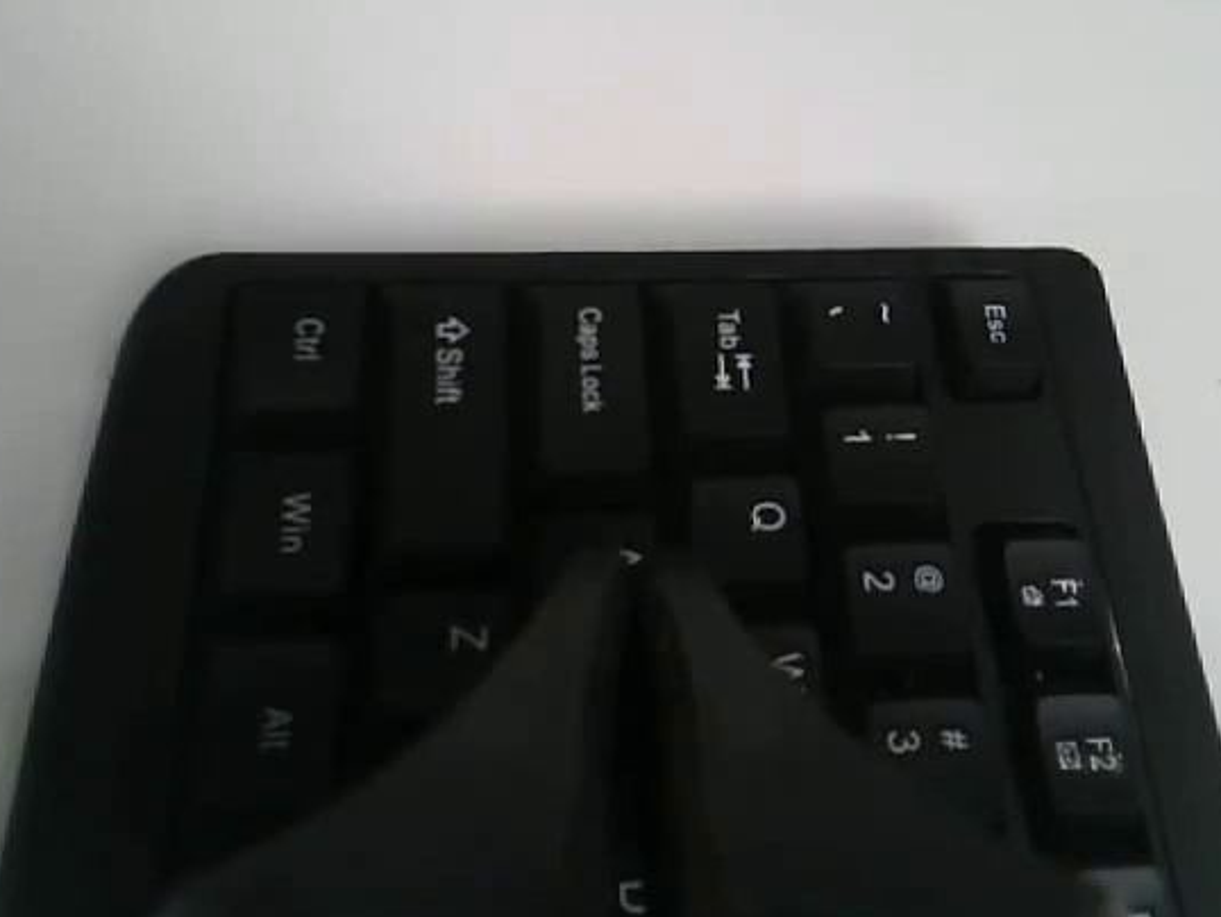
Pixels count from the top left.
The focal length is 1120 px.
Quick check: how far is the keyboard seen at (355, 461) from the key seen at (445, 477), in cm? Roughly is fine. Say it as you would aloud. one centimetre
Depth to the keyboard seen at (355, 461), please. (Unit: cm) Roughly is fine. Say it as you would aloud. fourteen centimetres
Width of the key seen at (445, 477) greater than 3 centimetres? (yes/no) no
